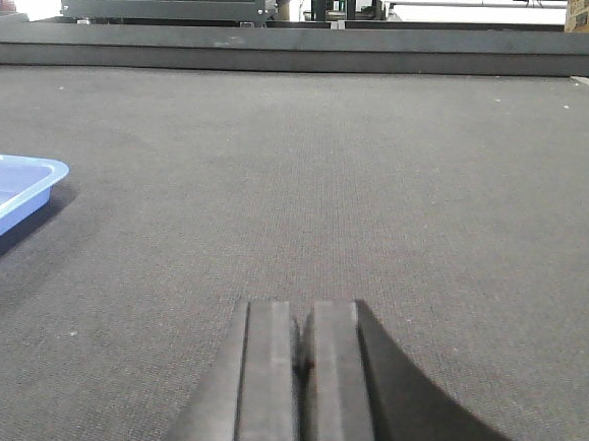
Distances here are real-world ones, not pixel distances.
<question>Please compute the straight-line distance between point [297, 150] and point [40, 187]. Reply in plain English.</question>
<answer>Roughly 292mm.</answer>
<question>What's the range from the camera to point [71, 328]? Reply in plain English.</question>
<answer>Its depth is about 327mm.</answer>
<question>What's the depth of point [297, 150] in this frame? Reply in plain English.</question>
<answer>The camera is 615mm from point [297, 150].</answer>
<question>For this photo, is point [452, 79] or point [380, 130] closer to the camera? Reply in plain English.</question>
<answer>Point [380, 130] is nearer the lens.</answer>
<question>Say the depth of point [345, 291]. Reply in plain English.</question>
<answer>I'd estimate 376mm.</answer>
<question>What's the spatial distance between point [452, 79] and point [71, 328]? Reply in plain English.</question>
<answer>Looks like 794mm.</answer>
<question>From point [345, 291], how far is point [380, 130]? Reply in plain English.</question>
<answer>Straight line: 346mm.</answer>
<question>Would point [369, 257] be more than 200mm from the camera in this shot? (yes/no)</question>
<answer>yes</answer>
